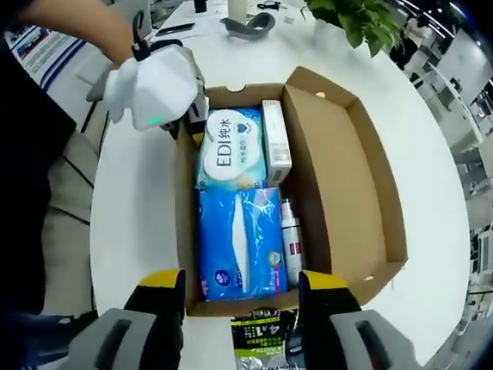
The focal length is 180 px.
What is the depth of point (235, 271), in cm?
19.0
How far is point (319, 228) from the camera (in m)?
0.183
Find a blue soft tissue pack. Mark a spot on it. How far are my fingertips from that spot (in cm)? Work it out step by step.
Where the fingertips would meet: at (252, 265), depth ≈ 12.8 cm
Blue soft tissue pack: at (241, 225), depth ≈ 20.5 cm
Ahead = object depth - fingertip depth = 20.5 - 12.8 = 7.7 cm
Right of the fingertips ≈ -0.7 cm
Down from the fingertips ≈ -1.6 cm
Distance = √(ahead² + right² + down²) = √(7.7² + (-0.7)² + (-1.6)²) = 7.9 cm
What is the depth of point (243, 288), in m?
0.183
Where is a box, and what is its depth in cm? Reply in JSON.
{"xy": [275, 138], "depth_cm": 23.1}
